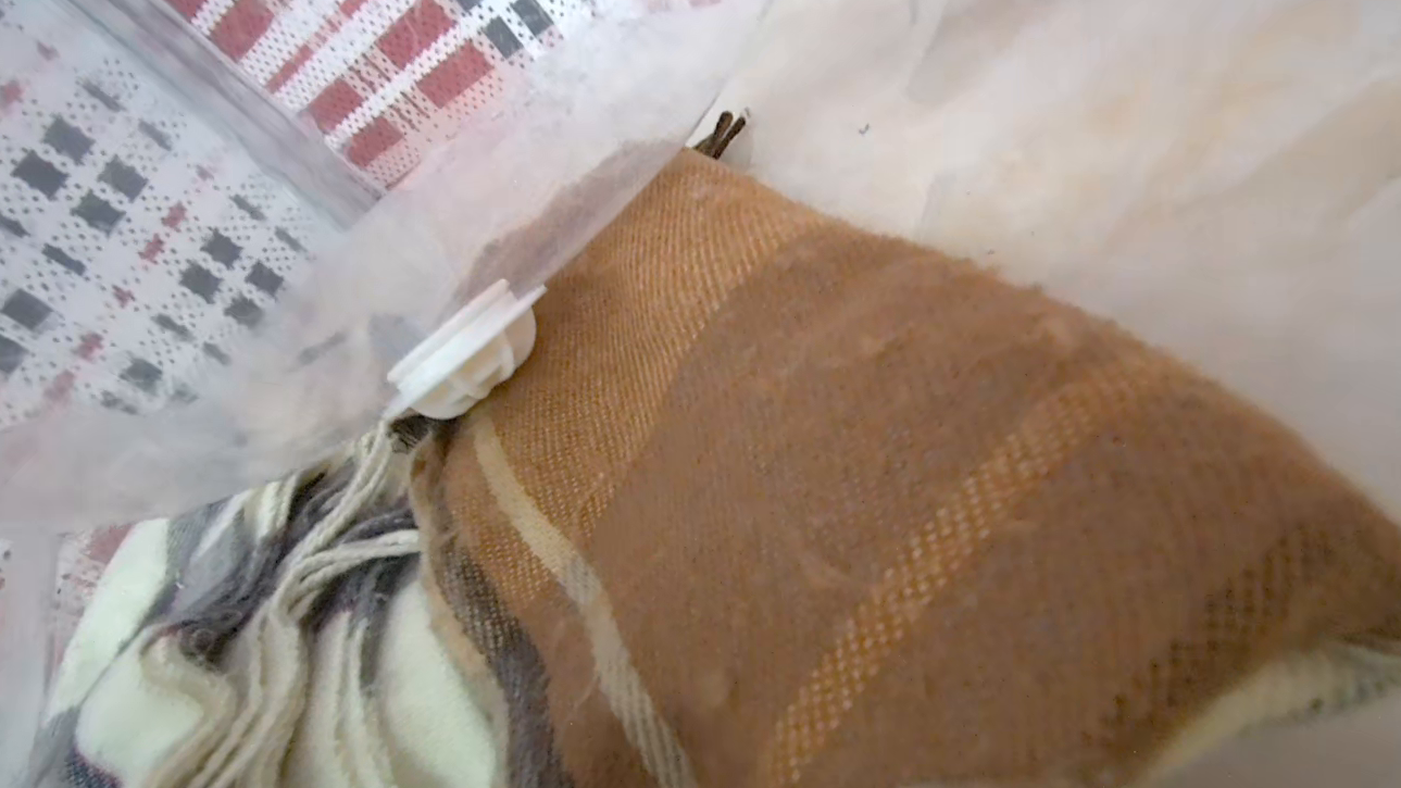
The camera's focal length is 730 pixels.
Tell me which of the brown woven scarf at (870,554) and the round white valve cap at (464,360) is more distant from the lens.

The more distant is the round white valve cap.

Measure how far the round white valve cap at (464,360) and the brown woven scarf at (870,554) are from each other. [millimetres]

Around 125 millimetres.

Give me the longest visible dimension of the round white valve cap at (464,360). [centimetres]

Somewhere around 5 centimetres.

